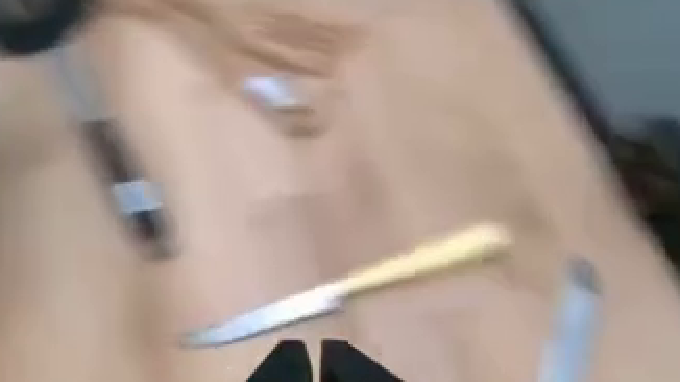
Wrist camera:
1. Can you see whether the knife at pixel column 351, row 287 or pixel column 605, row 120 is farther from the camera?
pixel column 605, row 120
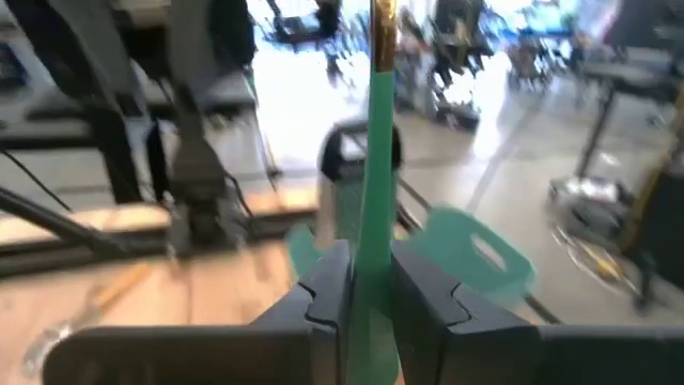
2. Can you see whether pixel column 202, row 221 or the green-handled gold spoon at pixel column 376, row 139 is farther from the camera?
pixel column 202, row 221
